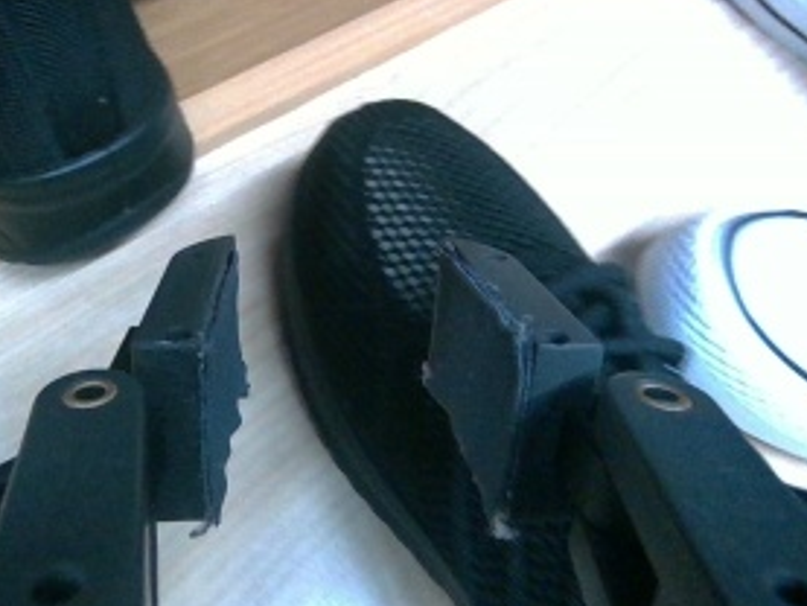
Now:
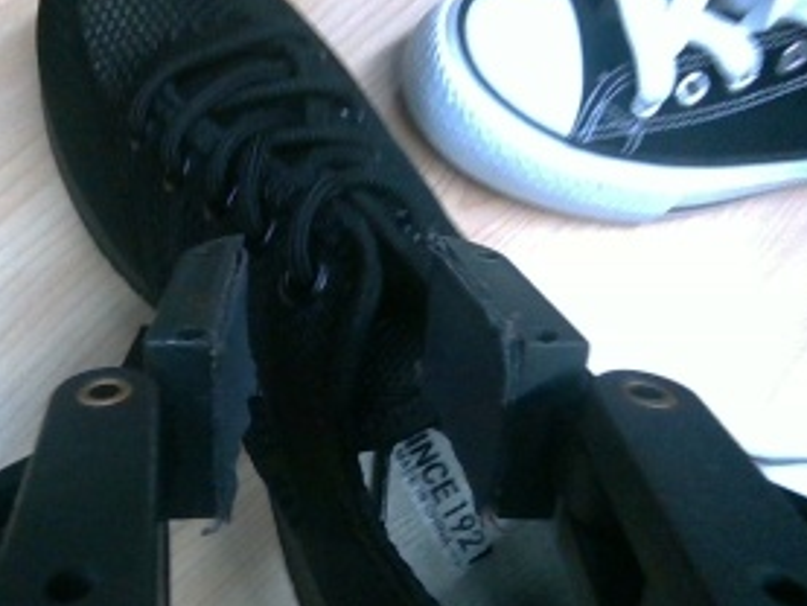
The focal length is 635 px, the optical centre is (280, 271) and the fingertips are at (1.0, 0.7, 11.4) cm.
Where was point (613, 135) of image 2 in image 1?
out of view
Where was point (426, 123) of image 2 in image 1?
[659, 318]
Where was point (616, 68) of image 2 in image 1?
out of view
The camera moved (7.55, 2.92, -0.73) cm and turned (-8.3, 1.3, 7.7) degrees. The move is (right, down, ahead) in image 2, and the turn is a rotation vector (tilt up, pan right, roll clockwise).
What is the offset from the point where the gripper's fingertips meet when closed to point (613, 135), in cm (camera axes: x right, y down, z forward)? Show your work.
In image 1: out of view, so can't triangulate
Depth ~ 20.8 cm
Right of the camera = (x - centre x) * depth / focal length = (613 - 280) * 20.8 / 635 = 10.9 cm
Down from the camera = (y - centre y) * depth / focal length = (135 - 271) * 20.8 / 635 = -4.5 cm
From the fingertips = (right, down, depth) - fingertips = (10.9, -4.5, 20.8) - (1.0, 0.7, 11.4) = (9.9, -5.2, 9.4) cm
Between the fingers? no
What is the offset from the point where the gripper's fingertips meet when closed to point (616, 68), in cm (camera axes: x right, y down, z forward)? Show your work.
In image 1: out of view, so can't triangulate
Depth ~ 20.7 cm
Right of the camera ~ 11.1 cm
Down from the camera ~ -6.7 cm
From the fingertips = (right, down, depth) - fingertips = (11.1, -6.7, 20.7) - (1.0, 0.7, 11.4) = (10.1, -7.4, 9.3) cm
Between the fingers? no
